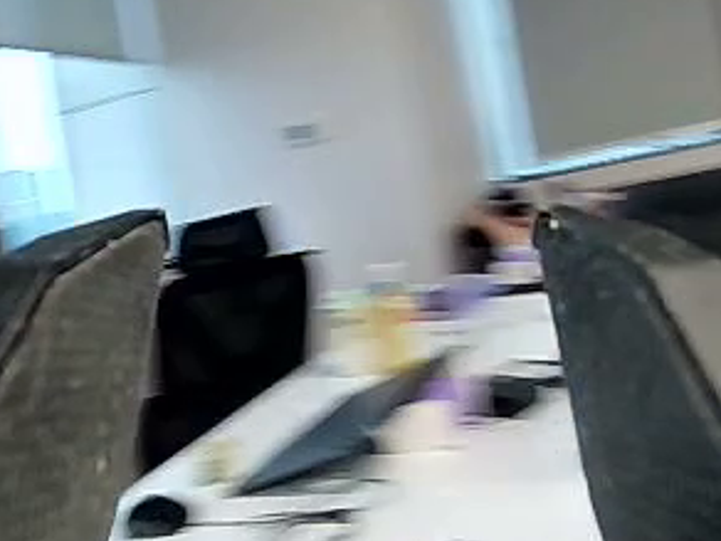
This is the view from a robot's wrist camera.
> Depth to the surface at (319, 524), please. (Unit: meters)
0.775 meters.
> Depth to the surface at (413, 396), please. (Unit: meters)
0.962 meters.
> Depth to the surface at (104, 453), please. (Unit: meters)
0.085 meters.
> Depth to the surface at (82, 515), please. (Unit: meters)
0.080 meters.
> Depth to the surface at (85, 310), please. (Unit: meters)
0.079 meters.
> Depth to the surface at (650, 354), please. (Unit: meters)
0.069 meters.
